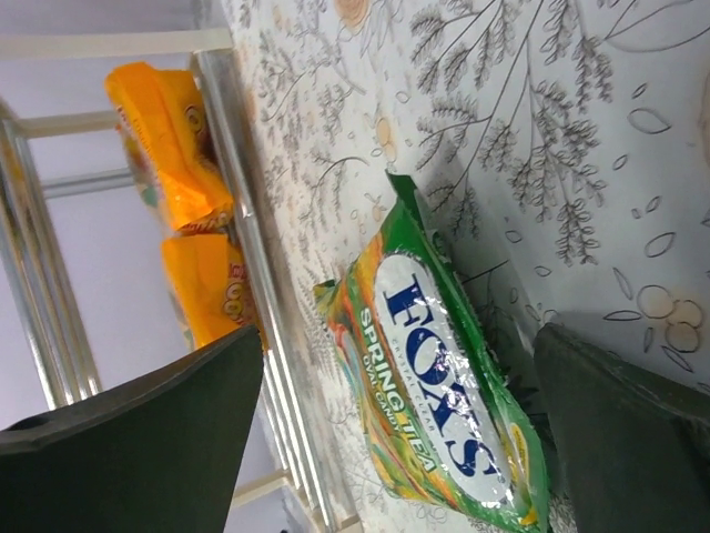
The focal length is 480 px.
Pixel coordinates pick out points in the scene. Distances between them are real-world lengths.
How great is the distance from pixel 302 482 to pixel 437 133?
474mm

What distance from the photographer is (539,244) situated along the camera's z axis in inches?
5.45

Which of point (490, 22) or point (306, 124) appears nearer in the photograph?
point (490, 22)

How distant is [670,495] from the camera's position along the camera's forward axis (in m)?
0.069

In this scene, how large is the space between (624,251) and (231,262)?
0.379m

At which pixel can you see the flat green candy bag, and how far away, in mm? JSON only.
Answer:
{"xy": [430, 389], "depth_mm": 175}

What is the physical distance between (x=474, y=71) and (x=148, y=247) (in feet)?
3.174

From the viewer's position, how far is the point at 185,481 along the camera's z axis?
0.320ft

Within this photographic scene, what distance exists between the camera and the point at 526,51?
125 mm

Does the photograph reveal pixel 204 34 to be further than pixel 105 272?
No

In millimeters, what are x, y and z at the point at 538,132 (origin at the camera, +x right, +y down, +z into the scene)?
(51, -37, 128)

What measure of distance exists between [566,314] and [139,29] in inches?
24.16

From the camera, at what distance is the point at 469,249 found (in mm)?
172

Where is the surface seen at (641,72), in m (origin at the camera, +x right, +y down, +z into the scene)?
(0.062, -0.042, 0.097)

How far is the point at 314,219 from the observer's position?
328mm

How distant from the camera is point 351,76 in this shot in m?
0.225

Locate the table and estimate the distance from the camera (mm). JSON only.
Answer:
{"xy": [649, 167], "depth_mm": 101}

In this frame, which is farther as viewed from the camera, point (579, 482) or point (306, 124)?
point (306, 124)

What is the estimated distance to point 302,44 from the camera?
271mm
